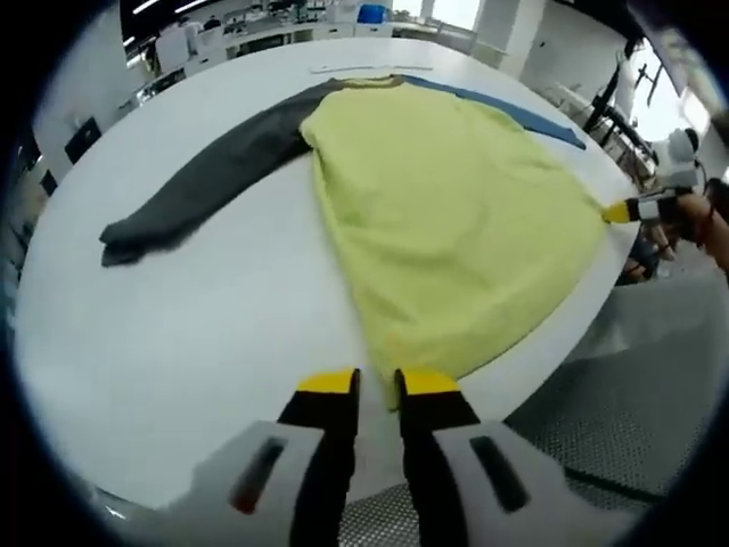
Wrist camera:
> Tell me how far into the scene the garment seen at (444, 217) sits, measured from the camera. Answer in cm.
18.5
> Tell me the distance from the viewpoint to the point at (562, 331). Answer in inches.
5.7
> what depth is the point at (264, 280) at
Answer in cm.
14.9
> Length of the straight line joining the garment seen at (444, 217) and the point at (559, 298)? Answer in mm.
123
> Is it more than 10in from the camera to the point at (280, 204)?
No
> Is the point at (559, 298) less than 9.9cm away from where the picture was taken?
No
